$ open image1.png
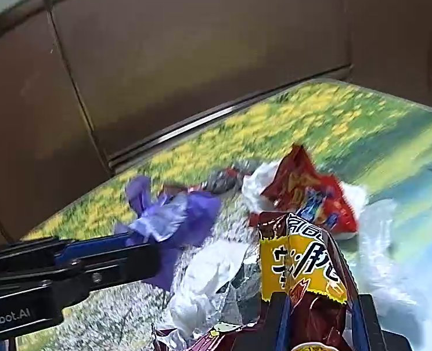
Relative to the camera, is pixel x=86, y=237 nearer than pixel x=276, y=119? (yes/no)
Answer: Yes.
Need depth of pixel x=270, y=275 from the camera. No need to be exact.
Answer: 0.14 metres.
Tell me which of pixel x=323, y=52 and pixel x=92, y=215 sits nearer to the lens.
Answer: Pixel x=92, y=215.
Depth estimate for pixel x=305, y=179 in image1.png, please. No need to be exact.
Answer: 0.29 metres.
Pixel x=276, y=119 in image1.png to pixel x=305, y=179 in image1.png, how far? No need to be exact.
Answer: 0.25 metres.
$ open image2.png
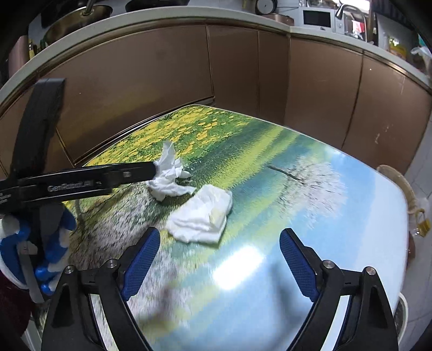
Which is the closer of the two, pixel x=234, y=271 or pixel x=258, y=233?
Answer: Pixel x=234, y=271.
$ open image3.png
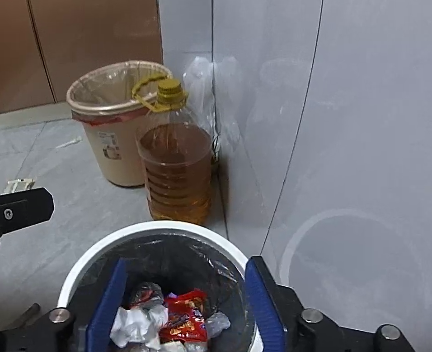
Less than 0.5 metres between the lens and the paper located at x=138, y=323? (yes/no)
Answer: Yes.
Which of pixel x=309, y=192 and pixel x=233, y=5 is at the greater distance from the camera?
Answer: Pixel x=233, y=5.
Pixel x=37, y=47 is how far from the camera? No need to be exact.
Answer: 0.77 metres.
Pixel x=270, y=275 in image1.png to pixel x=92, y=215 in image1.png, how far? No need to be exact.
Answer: 0.37 metres.
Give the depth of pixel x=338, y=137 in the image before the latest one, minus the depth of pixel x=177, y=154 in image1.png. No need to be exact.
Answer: 0.26 metres.
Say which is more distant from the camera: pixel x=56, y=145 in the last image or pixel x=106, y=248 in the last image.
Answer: Pixel x=56, y=145 in the last image.
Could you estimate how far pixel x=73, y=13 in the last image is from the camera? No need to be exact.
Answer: 0.72 metres.
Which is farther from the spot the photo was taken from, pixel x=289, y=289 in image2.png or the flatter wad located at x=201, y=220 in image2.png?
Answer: The flatter wad located at x=201, y=220 in image2.png.
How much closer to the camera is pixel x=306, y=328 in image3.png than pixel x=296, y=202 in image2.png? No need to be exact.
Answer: 0.11 metres.
